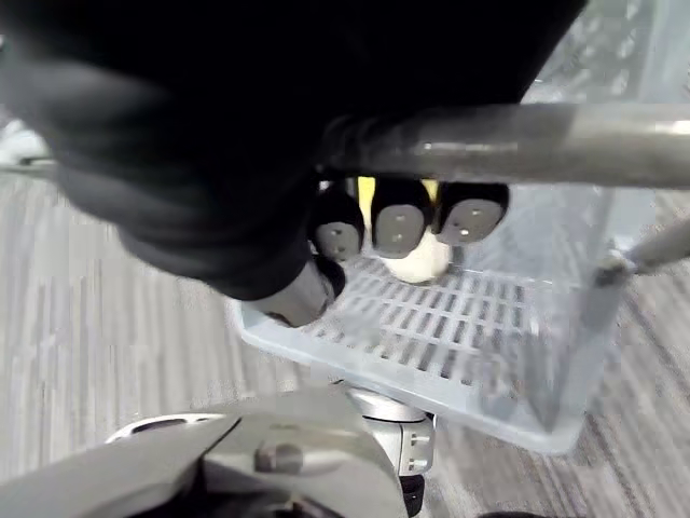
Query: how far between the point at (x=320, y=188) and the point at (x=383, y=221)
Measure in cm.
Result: 1.9
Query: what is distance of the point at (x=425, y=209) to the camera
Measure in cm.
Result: 8.6
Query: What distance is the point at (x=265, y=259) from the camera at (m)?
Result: 0.070
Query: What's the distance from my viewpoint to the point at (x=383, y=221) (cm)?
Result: 9.0
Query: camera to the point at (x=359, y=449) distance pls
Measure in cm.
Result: 8.3
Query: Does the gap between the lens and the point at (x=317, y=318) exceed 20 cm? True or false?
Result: false
